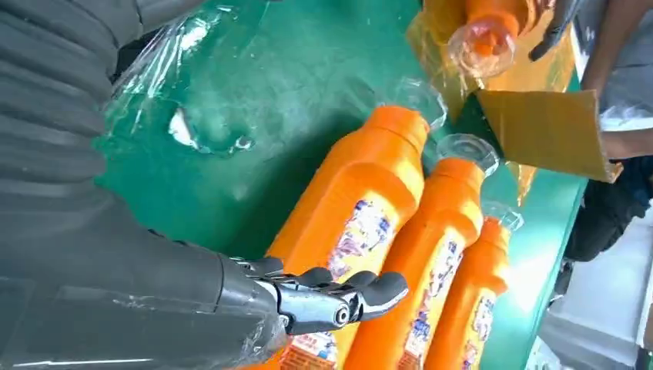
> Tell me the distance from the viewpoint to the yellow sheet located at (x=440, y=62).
37.1 centimetres
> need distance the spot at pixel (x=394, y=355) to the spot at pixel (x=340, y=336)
6.3 centimetres
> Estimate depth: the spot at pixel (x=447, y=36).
36.6 centimetres
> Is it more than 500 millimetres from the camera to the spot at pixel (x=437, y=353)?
no
